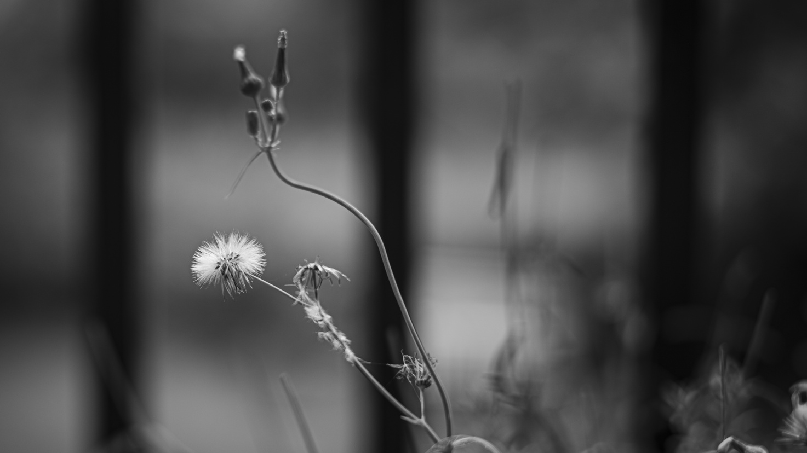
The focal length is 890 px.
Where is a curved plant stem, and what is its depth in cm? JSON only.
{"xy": [389, 276], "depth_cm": 22.3}
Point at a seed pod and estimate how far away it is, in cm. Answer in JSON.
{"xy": [280, 64], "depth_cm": 23.1}
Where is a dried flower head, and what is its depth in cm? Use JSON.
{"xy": [228, 262], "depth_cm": 23.2}
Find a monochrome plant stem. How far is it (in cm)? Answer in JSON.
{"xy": [434, 438], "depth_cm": 24.1}
